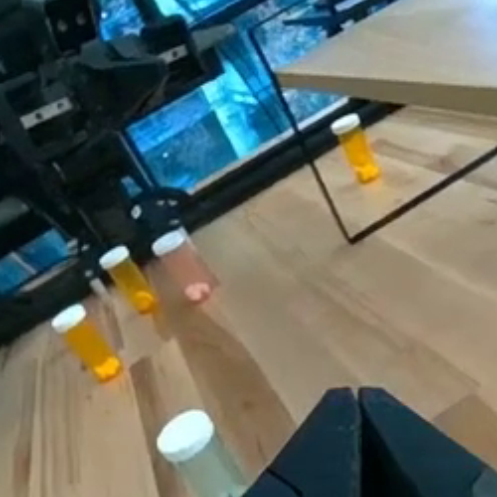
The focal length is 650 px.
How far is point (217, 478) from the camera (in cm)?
30.1
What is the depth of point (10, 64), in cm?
55.9
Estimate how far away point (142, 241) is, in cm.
70.6
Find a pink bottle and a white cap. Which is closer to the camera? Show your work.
Pink bottle: at (173, 245), depth ≈ 57.2 cm
White cap: at (185, 434), depth ≈ 29.4 cm
Compare the depths: 29.4 < 57.2
Answer: white cap
